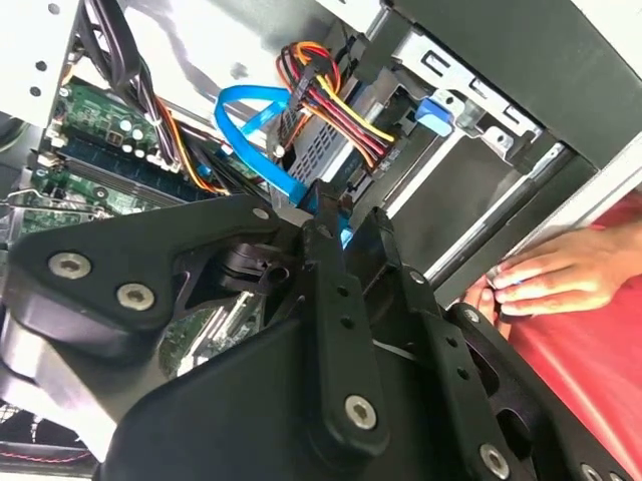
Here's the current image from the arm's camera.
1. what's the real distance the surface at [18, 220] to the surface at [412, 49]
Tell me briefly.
That's roughly 32.3 cm.
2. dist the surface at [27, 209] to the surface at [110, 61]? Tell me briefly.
It comes to 19.5 cm.
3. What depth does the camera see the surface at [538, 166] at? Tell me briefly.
Somewhere near 19.0 cm.
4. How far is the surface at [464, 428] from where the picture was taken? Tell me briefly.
Roughly 7.1 cm.
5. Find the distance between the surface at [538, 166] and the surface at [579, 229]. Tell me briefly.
34.7 cm or so.
